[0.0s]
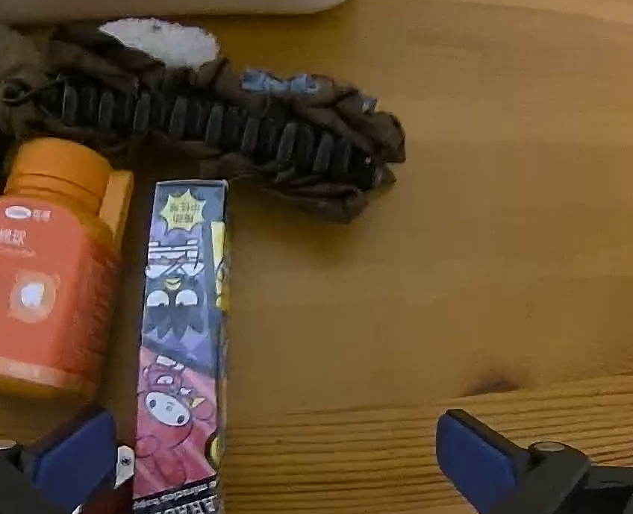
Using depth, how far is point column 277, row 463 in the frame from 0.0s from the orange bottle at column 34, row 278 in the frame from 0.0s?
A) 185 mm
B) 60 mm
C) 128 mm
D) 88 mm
D)
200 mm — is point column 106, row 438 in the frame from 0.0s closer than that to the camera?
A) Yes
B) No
A)
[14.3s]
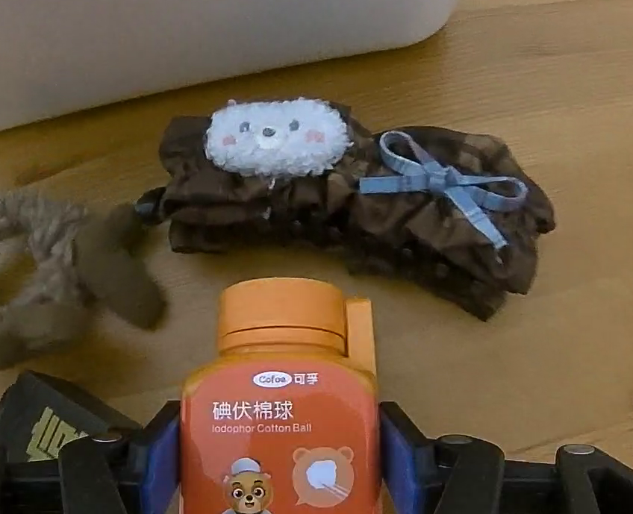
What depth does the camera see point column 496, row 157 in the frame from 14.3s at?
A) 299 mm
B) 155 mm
B)
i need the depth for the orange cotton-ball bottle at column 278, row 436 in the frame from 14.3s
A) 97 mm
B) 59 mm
A)
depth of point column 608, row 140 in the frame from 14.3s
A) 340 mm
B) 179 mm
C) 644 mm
B)
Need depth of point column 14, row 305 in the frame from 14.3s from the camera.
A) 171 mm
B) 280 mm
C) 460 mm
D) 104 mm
A)
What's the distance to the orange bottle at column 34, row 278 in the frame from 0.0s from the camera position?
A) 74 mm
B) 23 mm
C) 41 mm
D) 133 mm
D)
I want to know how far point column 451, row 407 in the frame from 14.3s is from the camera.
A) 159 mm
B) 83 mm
A)
